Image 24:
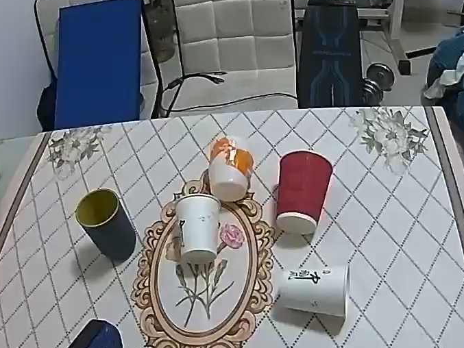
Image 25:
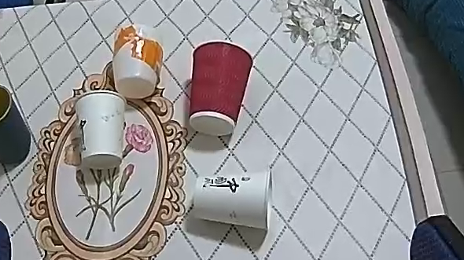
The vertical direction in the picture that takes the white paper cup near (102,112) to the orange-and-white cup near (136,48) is up.
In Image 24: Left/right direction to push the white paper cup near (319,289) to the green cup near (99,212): left.
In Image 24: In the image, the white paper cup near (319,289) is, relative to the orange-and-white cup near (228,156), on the right.
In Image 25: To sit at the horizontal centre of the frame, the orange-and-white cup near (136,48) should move right.
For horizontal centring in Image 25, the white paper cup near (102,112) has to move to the right.
